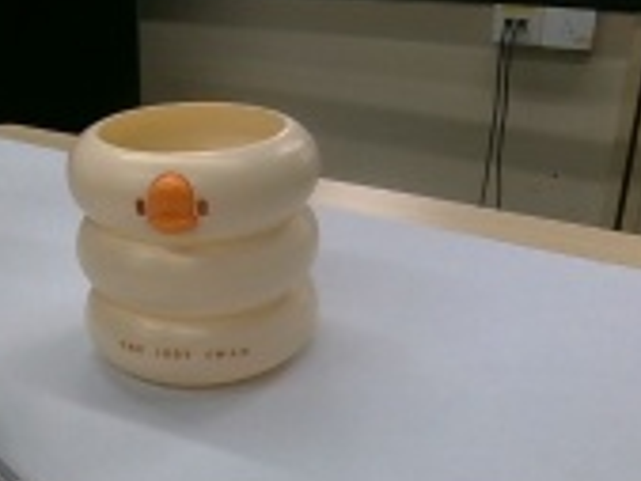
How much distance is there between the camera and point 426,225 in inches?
21.96

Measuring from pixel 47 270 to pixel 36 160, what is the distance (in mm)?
204

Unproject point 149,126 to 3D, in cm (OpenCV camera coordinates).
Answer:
(-7.6, -5.0, 36.7)

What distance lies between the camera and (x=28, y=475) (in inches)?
11.20

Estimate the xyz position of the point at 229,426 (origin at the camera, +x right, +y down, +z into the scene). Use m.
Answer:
(-0.036, 0.072, 0.314)

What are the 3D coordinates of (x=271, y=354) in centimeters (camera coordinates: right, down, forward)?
(-2.1, 4.7, 33.8)

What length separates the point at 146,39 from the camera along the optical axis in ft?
6.064

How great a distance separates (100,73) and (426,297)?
1.185 metres

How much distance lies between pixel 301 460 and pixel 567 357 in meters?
0.138

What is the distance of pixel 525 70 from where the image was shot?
1545 mm

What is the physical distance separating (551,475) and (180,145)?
0.210m

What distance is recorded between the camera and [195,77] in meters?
1.827

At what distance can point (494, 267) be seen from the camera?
0.450m

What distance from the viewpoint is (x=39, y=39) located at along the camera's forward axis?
1.307 meters

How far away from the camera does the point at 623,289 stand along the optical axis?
0.428m

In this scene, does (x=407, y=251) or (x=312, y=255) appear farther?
(x=407, y=251)

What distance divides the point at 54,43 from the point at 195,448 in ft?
3.878

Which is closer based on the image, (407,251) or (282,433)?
(282,433)

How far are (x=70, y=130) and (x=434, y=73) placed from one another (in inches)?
26.97

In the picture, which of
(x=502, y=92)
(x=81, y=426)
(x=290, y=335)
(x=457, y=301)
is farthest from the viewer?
(x=502, y=92)

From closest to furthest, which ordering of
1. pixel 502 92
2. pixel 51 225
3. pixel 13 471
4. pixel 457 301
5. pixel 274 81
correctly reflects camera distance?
pixel 13 471
pixel 457 301
pixel 51 225
pixel 502 92
pixel 274 81

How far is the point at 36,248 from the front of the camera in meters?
0.473

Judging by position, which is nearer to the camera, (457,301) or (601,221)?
(457,301)
